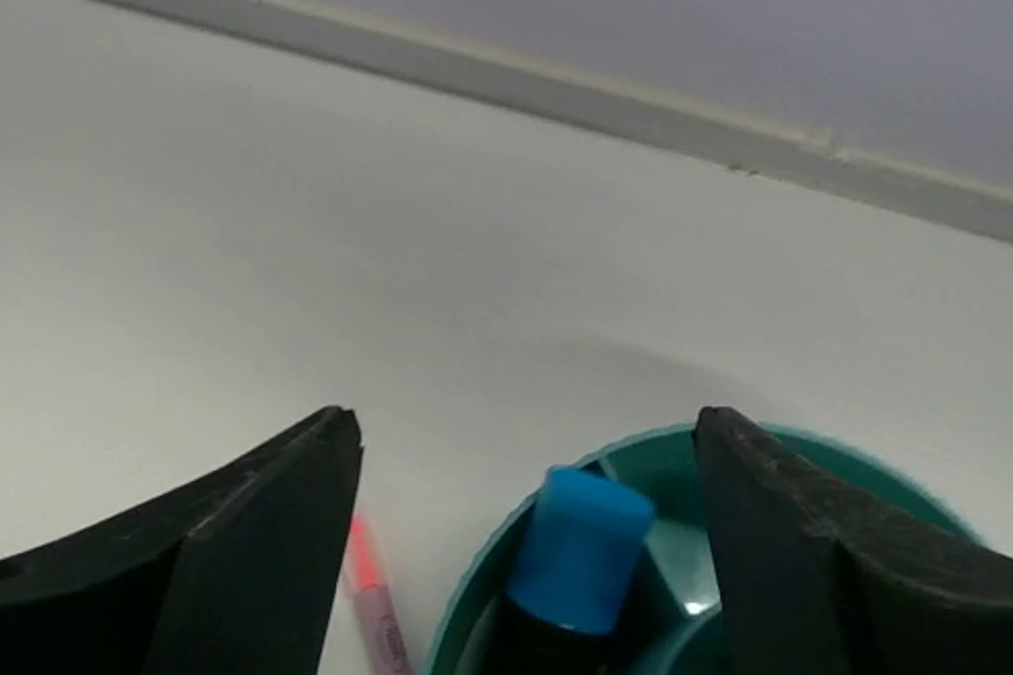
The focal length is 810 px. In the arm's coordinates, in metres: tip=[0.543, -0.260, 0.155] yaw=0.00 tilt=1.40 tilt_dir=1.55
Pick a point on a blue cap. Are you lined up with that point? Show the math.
Blue cap: pixel (580, 550)
Going straight down, the gripper lands at: (493, 583)
Offset right in the picture: about 0.015 m
Offset up in the picture: about -0.015 m, ignoring height (the point only appears above the landing spot because of the viewpoint)
Picture right, in the arm's axes = (cos(yaw), sin(yaw)) = (cos(0.00), sin(0.00)) = (1.000, 0.000)
Picture up, in the arm's axes = (-sin(yaw), cos(yaw)) = (0.000, 1.000)
Move = offset right * picture right + offset up * picture up = 0.015 * (1.000, 0.000) + (-0.015) * (0.000, 1.000) = (0.015, -0.015) m
Goal = tip + move = (0.543, -0.260) + (0.015, -0.015) = (0.558, -0.275) m
Length of the move = sqrt(0.015^2 + (-0.015)^2) = 0.021 m
Lined up (within 0.02 m)? 0.021 >= 0.02, so no
